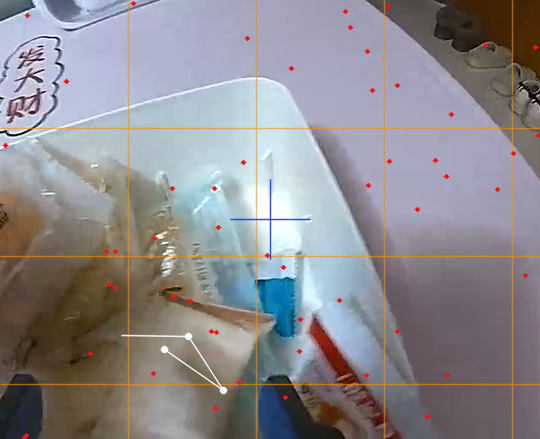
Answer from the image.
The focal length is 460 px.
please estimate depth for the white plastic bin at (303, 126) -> 21.8 centimeters.
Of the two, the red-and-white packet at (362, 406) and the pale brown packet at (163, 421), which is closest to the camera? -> The red-and-white packet.
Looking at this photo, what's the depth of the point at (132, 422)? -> 17.3 centimeters.
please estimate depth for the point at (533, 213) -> 29.1 centimeters.
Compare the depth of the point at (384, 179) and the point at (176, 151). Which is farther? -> The point at (384, 179).
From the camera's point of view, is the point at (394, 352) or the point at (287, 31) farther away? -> The point at (287, 31).
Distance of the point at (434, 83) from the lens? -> 38.4 centimeters.
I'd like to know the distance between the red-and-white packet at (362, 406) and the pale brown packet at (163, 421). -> 8.6 centimeters.
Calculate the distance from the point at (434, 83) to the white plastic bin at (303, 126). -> 23.1 centimeters.
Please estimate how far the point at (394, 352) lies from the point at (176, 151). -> 17.9 centimeters.
